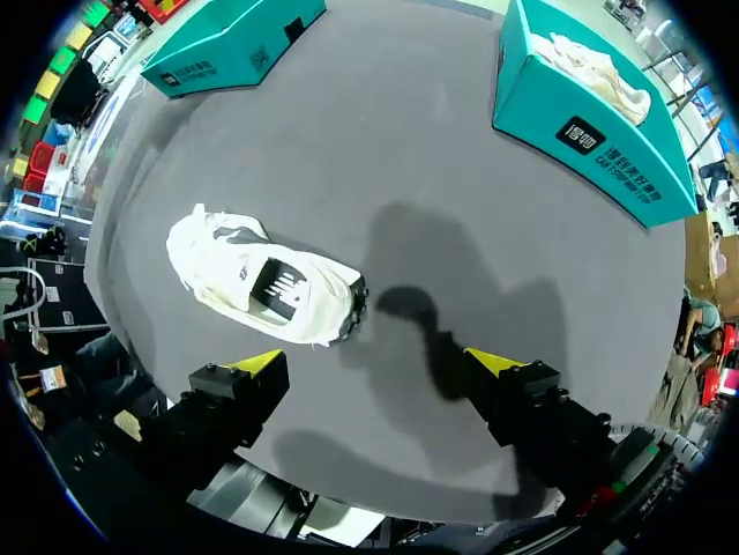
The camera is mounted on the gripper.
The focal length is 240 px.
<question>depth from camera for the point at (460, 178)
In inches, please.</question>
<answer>Estimated at 10.7 in.</answer>
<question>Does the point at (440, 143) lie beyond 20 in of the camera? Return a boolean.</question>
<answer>False</answer>
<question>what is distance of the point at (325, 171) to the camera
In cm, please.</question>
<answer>The camera is 29.1 cm from the point at (325, 171).</answer>
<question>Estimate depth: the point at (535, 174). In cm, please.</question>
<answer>Estimated at 26.3 cm.</answer>
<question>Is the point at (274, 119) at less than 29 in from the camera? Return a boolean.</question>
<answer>True</answer>
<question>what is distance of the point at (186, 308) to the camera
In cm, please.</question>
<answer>It's roughly 30.0 cm from the lens.</answer>
